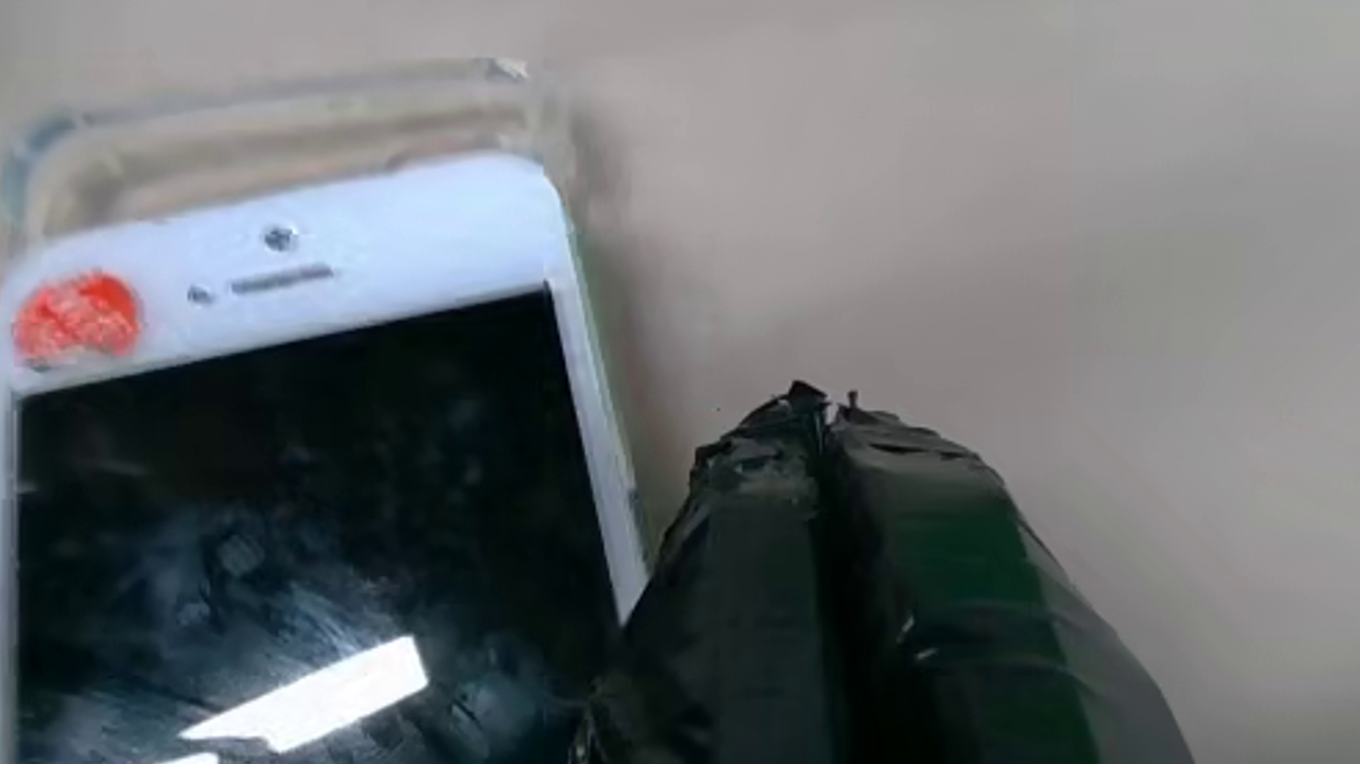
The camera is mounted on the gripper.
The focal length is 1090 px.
How far back from the lens is the small red round sticker? Give it in mm. No need to be exact. Leave out the unit.
114
How long is the small red round sticker, measured along its longest visible side? Give it in mm. No need to be exact. Leave out the unit.
13
i need the depth for the phone
Give it in mm. No need to be exact. Leave out the unit.
104
